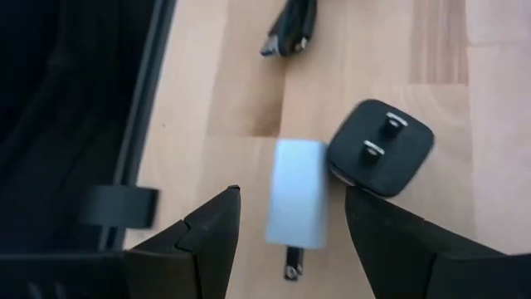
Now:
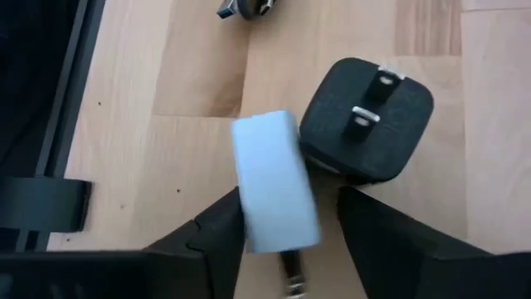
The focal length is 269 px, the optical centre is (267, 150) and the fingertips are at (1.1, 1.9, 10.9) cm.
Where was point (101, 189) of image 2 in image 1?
[166, 195]
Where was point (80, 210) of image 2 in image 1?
[151, 211]
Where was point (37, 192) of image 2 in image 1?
[114, 197]
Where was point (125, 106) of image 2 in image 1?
[184, 128]
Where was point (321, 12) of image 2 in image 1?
[346, 48]
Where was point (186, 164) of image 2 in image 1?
[234, 174]
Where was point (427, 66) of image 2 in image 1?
[438, 93]
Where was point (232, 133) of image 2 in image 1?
[273, 149]
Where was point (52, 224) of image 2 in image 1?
[128, 222]
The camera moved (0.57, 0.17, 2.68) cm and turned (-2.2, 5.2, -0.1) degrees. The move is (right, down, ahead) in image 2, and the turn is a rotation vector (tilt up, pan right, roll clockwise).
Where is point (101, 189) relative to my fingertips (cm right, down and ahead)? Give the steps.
Same point in image 1: (166, 195)
Lens distortion: small
Without the rotation = (166, 195) rotated by (2.2, -5.2, 0.1) degrees = (138, 186)
Shift in x = 138 − 101 = 37 px
Pixels from centre = 138 − 267 = -129 px
Depth = (focal length × move right − pixels from centre × move ahead) / shift = (269 × 0.57 − (-129) × 2.68) / 37 = (153.33 − (-345.72)) / 37 = 499.05 / 37 = 13.5 cm
Right of the camera = (x − centre x) × depth / focal length = (101 − 267) × 13.5 / 269 = -8.3 cm
Down from the camera = (y − centre y) × depth / focal length = (189 − 150) × 13.5 / 269 = 2.0 cm
From the fingertips = (right, down, depth) − fingertips = (-8.3, 2.0, 13.5) − (1.1, 1.9, 10.9) = (-9.4, 0.1, 2.6) cm
Between the fingers? no
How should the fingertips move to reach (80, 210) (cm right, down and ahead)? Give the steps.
Same point in image 1: (151, 211)
Lens distortion: small
Without the rotation = (151, 211) rotated by (2.2, -5.2, 0.1) degrees = (122, 202)
Shift in x = 122 − 80 = 42 px
Pixels from centre = 122 − 267 = -145 px
Depth = (focal length × move right − pixels from centre × move ahead) / shift = (269 × 0.57 − (-145) × 2.68) / 42 = (153.33 − (-388.6)) / 42 = 541.93 / 42 = 12.9 cm
Right of the camera = (x − centre x) × depth / focal length = (80 − 267) × 12.9 / 269 = -9.0 cm
Down from the camera = (y − centre y) × depth / focal length = (210 − 150) × 12.9 / 269 = 2.9 cm
From the fingertips = (right, down, depth) − fingertips = (-9.0, 2.9, 12.9) − (1.1, 1.9, 10.9) = (-10.1, 1.0, 2.0) cm
Between the fingers? no
